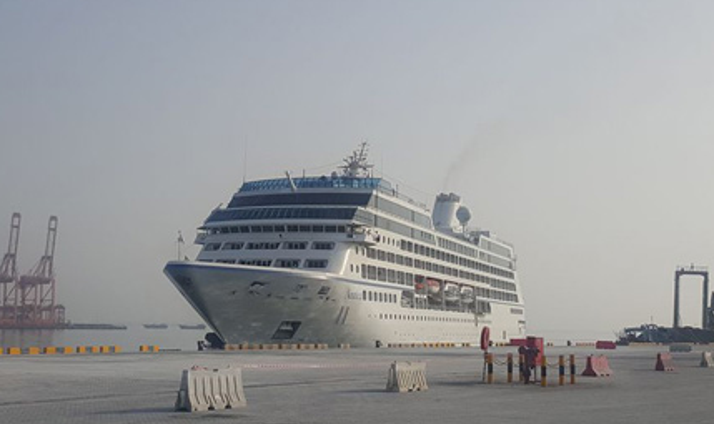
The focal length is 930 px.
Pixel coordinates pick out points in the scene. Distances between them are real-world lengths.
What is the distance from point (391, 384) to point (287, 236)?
134 feet

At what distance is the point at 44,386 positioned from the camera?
81.3ft

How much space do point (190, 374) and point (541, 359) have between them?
47.6 ft

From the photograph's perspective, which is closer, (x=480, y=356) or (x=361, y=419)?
(x=361, y=419)

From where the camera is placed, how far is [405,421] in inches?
685

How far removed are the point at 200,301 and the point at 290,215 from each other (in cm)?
1017

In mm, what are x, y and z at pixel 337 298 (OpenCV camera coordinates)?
(-1330, 5824, 62887)

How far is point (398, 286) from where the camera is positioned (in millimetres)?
72422

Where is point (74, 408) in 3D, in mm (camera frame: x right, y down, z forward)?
(-5788, 4025, 19390)

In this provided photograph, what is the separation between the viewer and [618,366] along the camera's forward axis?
145 feet

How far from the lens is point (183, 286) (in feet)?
195

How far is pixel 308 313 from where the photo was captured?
61.6 m

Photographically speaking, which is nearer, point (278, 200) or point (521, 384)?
point (521, 384)

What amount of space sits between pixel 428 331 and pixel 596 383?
1915 inches

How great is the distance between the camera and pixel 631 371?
128 ft

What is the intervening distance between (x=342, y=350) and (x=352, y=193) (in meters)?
12.8

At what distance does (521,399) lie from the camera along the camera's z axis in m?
23.2

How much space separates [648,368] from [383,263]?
30.3 meters

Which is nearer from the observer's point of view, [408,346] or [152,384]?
[152,384]

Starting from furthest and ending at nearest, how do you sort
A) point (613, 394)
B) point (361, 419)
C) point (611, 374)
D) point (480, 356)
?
point (480, 356) → point (611, 374) → point (613, 394) → point (361, 419)

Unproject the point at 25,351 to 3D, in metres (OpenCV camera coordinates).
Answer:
(-18.46, 7.81, 52.90)

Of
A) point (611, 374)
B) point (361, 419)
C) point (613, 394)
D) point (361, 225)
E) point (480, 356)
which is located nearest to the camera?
point (361, 419)

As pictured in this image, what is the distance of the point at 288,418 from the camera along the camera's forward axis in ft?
58.3
